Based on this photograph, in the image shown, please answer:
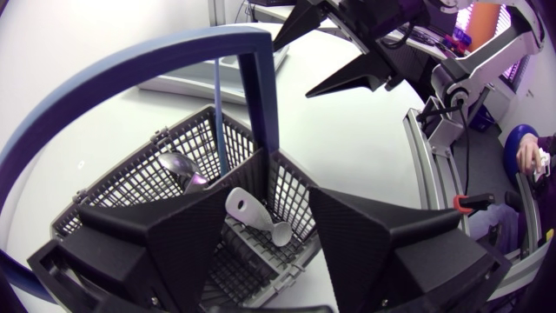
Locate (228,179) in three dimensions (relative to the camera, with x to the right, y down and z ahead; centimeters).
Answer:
(-2.9, 2.7, 13.5)

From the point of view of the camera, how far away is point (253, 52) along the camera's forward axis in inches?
3.04

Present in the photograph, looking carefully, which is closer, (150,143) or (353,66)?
(150,143)

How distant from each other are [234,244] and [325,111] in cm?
30.1

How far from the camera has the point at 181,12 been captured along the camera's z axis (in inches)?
30.15

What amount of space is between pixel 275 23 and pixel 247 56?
1.11 meters

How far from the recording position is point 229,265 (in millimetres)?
181

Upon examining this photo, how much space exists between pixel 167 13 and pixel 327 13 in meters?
0.85

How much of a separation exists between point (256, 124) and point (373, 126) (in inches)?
11.75

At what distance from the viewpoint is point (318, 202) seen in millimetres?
91

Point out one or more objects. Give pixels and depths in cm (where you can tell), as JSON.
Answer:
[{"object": "metal spoon", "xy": [178, 165], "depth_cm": 12.7}, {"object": "white spoon", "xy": [253, 211]}, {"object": "thin blue stick", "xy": [217, 113], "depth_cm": 16.2}, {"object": "basket", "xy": [130, 188]}]

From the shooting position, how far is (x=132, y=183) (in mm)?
151

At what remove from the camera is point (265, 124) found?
0.12m

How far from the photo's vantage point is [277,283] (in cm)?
9.4

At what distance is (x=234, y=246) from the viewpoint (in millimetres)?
121

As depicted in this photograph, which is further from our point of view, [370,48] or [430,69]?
[430,69]

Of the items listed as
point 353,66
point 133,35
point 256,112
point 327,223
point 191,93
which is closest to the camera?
point 327,223

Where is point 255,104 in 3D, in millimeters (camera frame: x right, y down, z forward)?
(-8, -21, 108)
